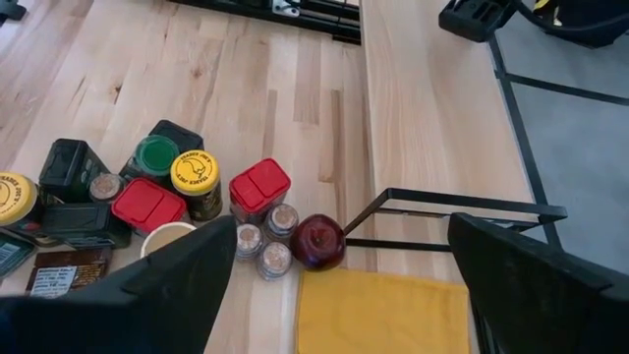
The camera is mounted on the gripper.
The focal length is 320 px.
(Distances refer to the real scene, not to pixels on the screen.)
The spot at pixel (150, 47) lies at a distance from the spot at pixel (497, 116) of about 0.533 metres.
In this photo, of the spot at pixel (528, 213) and the spot at pixel (485, 249), the one closer to the camera is the spot at pixel (485, 249).
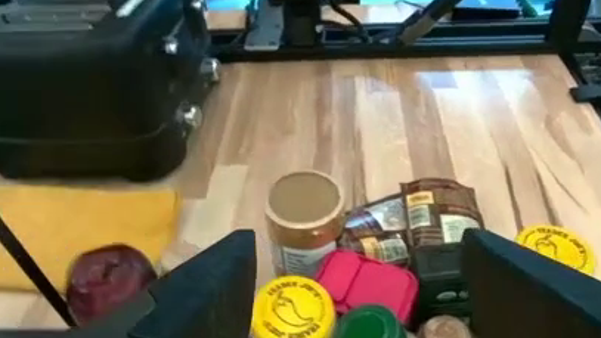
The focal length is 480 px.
The spot at pixel (442, 326) lies at a distance from the spot at pixel (297, 126) of about 0.327 metres.
In this photo, of the spot at pixel (71, 114) and the spot at pixel (383, 121), the one closer to the camera is the spot at pixel (71, 114).
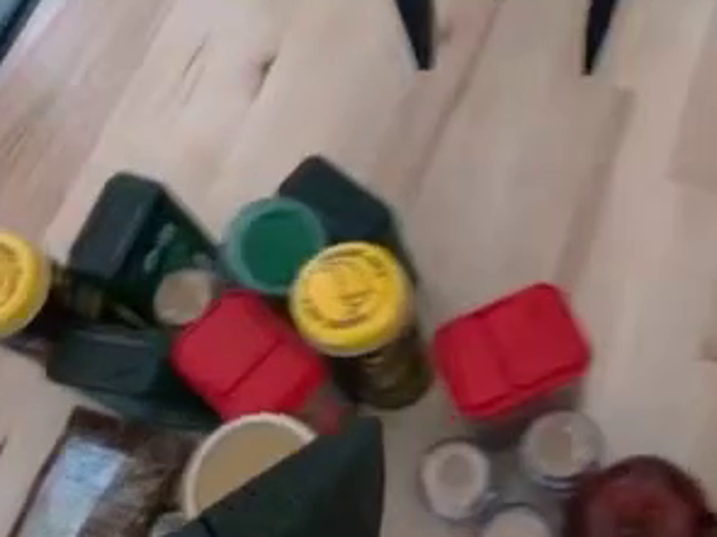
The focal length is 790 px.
The spot at pixel (314, 533) lies at a distance from the spot at pixel (61, 509) of about 0.394 metres.
In this photo, of the spot at pixel (314, 533) and the spot at pixel (679, 103), the one closer to the camera is the spot at pixel (314, 533).
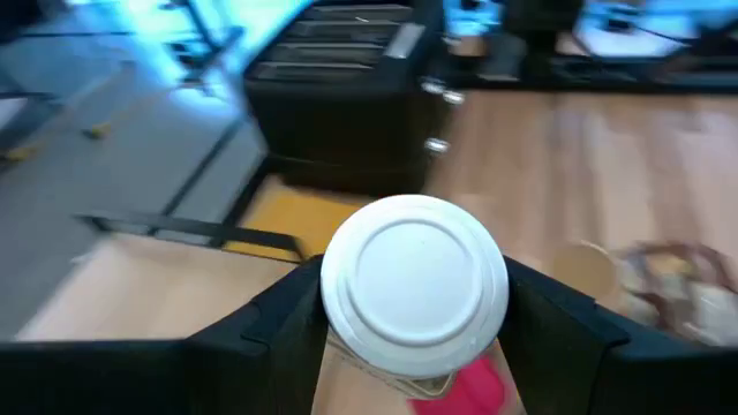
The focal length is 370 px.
The spot at pixel (25, 159) lies at a distance from the spot at pixel (310, 143) of about 2.760 metres.
In this photo, of the spot at pixel (68, 29) and the spot at pixel (218, 89), the one closer to the camera is the spot at pixel (218, 89).
